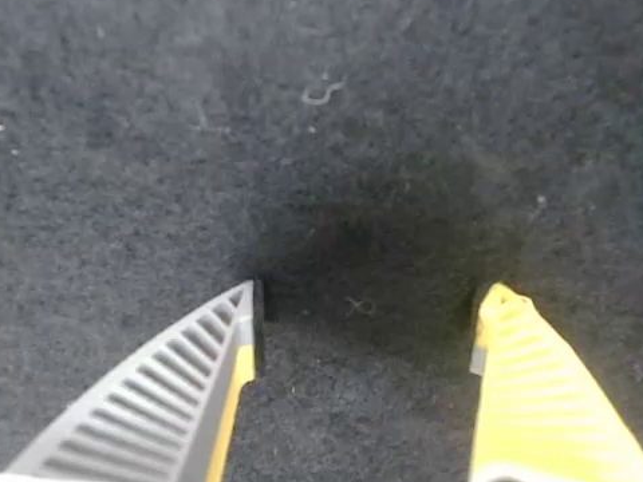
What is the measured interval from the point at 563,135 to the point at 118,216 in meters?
0.073

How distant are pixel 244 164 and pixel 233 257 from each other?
0.77 inches

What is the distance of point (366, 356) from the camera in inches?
4.85

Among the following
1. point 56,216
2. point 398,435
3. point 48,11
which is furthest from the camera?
point 398,435

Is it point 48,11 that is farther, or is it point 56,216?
point 56,216

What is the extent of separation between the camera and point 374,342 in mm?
121

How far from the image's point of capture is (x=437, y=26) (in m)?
0.084

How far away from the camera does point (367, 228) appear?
104 millimetres

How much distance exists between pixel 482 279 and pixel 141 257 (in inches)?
2.42

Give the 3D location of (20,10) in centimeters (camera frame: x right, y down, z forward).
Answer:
(-4.2, -3.2, 8.2)

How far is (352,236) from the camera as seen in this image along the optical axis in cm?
10.5

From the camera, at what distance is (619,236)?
0.105 meters

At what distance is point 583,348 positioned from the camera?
0.398ft

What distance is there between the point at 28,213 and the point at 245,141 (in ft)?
0.135

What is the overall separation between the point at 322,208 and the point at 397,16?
3.3cm

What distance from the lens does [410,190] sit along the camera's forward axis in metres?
0.100

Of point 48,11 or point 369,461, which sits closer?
point 48,11

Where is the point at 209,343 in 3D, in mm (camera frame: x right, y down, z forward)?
(-18, 17, 100)

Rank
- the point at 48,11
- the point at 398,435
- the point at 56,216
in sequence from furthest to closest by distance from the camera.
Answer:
the point at 398,435
the point at 56,216
the point at 48,11

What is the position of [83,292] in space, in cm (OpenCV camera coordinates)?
(-4.5, 1.0, 11.4)

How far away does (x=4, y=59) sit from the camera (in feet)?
0.284

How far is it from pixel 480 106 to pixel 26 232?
7.9 cm
